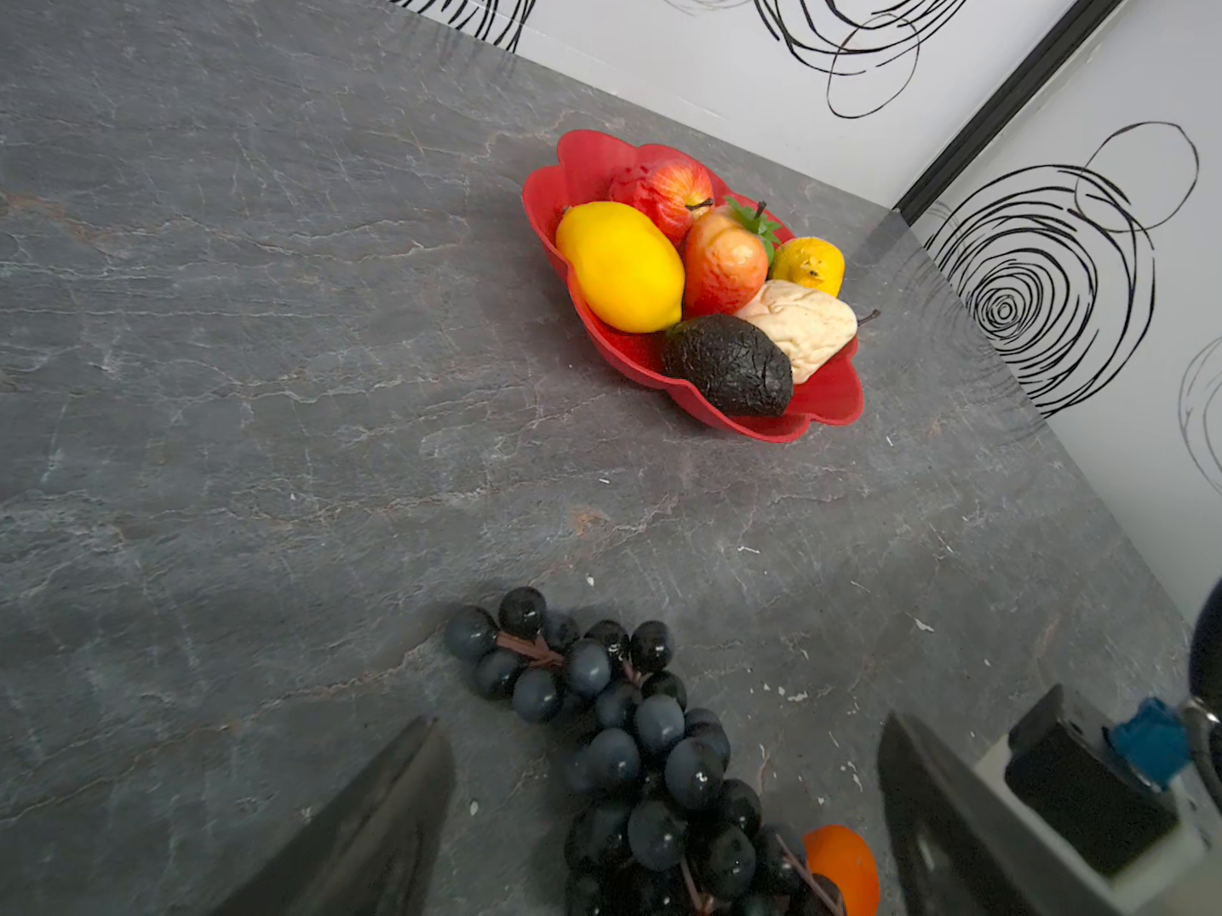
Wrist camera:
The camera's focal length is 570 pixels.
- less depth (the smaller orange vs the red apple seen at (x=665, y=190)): The smaller orange
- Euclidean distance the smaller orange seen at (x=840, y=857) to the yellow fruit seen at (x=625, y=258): 28.1 cm
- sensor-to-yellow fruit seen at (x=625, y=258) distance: 32.6 cm
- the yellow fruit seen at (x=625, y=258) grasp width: 5.9 cm
